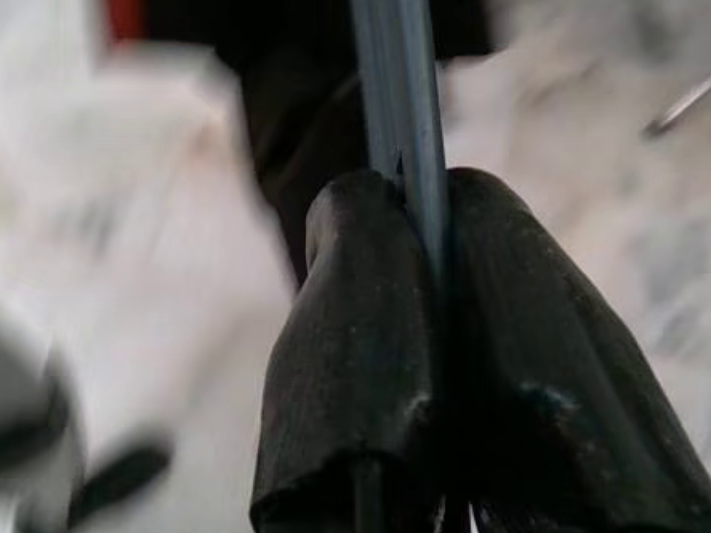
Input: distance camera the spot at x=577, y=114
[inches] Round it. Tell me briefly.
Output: In this image, the depth of the spot at x=577, y=114 is roughly 38 inches.
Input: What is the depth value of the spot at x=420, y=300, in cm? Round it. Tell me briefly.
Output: The spot at x=420, y=300 sits 6 centimeters from the camera.
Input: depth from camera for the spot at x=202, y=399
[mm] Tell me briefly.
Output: The distance from the camera to the spot at x=202, y=399 is 780 millimeters.
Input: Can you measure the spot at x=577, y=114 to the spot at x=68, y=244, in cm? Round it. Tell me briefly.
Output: The distance separating the spot at x=577, y=114 and the spot at x=68, y=244 is roughly 77 centimeters.
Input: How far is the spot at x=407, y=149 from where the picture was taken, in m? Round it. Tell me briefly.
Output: The z-distance from the camera to the spot at x=407, y=149 is 0.08 meters.
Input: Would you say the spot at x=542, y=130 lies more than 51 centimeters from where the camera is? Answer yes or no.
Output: Yes
